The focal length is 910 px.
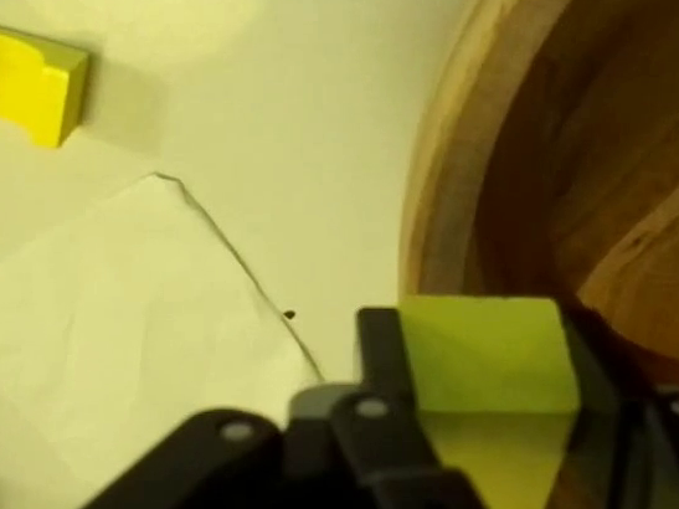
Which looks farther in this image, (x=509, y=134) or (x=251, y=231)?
(x=251, y=231)

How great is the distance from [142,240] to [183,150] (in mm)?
42

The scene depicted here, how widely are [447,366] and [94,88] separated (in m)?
0.226

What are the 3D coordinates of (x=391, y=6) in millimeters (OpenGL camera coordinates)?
(18, 87, -324)

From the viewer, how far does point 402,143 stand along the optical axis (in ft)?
1.136

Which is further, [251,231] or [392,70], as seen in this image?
[251,231]

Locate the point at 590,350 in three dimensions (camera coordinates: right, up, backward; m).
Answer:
(0.041, -0.016, -0.151)

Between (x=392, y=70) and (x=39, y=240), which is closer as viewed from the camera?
(x=392, y=70)

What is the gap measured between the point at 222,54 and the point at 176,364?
0.135 metres

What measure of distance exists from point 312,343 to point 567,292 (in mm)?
106

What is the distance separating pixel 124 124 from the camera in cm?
34.1

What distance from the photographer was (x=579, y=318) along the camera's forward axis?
16.3 cm

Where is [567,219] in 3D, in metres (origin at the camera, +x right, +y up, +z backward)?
(0.085, 0.013, -0.343)

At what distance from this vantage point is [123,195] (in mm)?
353

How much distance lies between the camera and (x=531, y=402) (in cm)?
15.0

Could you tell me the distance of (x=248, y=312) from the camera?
37.6 centimetres

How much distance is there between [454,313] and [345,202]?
19.6 cm

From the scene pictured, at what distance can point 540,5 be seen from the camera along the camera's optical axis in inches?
7.55

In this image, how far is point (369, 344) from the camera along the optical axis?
0.494 ft

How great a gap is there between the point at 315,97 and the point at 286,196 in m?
0.041

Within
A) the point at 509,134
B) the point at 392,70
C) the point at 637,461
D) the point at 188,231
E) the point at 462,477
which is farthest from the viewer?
the point at 188,231

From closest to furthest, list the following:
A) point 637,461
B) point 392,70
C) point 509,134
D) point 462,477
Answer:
1. point 462,477
2. point 637,461
3. point 509,134
4. point 392,70

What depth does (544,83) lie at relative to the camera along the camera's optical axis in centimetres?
31.7
